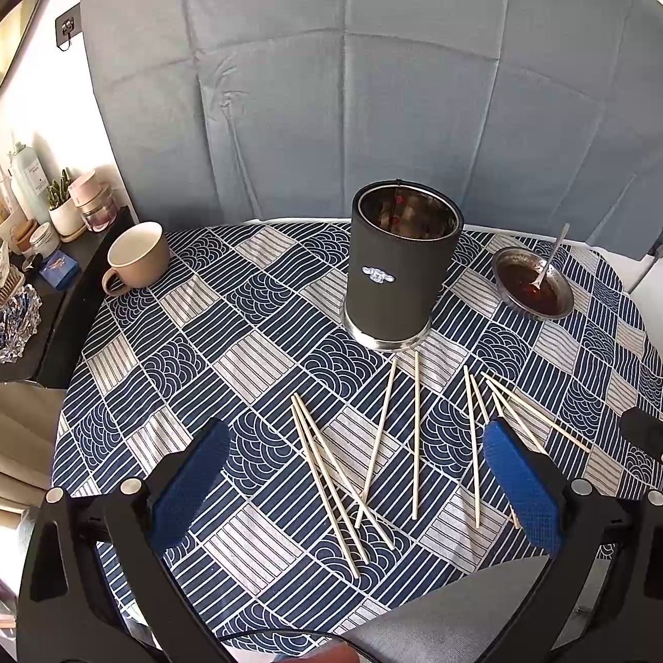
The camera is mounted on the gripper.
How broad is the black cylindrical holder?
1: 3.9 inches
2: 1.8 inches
1
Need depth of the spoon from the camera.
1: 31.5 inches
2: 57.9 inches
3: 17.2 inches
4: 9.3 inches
3
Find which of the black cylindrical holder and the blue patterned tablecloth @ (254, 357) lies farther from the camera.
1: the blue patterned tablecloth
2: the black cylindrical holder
1
